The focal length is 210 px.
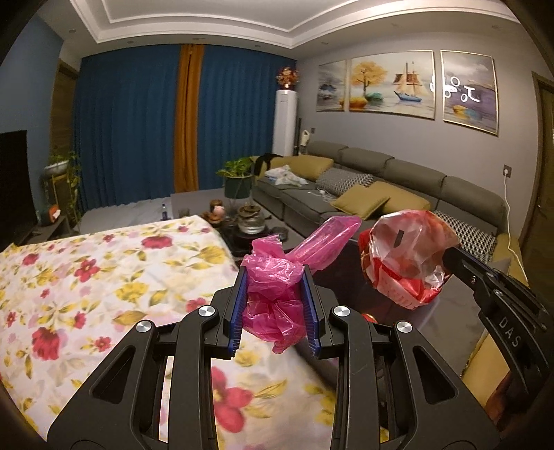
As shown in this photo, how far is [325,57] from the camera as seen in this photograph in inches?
96.23

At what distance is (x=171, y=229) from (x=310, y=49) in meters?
3.424

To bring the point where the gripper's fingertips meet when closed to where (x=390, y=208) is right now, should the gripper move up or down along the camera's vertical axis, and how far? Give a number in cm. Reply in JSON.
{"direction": "up", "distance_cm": 13.7}

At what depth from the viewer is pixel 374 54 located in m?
1.750

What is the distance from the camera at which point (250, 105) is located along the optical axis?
9.795 feet

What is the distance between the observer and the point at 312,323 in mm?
73

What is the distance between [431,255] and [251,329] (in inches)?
5.34

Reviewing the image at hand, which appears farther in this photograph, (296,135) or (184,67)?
(296,135)

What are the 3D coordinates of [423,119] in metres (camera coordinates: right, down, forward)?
(1.477, -1.006, 1.524)

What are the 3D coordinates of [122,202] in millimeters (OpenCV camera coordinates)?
(-2254, -271, 2516)

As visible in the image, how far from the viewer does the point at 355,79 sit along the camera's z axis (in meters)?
2.133

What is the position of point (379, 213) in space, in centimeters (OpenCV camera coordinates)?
(89.1, -6.0, 165.0)

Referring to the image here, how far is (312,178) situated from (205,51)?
2.561 m

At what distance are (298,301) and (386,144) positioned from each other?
2.438m

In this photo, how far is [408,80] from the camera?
1513 millimetres

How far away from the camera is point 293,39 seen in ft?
7.841

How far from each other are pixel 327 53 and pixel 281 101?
3.688 feet

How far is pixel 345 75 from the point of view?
224.3cm

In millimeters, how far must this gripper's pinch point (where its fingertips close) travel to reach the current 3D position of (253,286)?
26

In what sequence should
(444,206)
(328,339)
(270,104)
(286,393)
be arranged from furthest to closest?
1. (270,104)
2. (444,206)
3. (286,393)
4. (328,339)

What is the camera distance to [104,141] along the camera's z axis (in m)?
2.081

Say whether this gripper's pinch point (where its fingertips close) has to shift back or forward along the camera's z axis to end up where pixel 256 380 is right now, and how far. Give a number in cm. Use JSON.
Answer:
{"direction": "forward", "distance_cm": 5.5}

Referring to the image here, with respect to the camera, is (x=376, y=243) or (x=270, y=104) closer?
(x=376, y=243)

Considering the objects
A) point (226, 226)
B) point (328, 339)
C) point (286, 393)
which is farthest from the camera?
point (226, 226)

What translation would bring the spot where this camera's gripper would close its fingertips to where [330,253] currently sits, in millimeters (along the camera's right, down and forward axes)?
(36, -14, 2)

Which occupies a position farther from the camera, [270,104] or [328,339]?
[270,104]

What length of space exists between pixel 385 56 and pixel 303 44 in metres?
1.293
